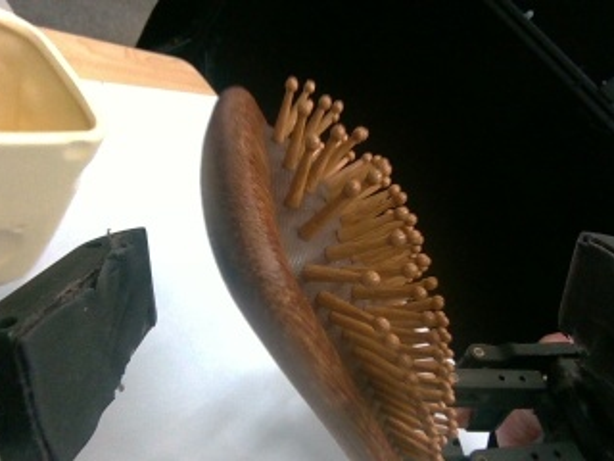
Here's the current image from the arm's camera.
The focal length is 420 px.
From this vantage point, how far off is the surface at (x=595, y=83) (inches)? Roughly 34.5 in.
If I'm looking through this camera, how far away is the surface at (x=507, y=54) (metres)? Roughly 0.952 m.
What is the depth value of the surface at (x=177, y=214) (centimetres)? Roughly 34.2 cm.
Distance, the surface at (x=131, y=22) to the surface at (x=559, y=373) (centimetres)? Roughly 207.8 cm.
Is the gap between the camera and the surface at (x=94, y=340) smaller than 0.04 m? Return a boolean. False
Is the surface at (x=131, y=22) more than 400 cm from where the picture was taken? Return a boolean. False
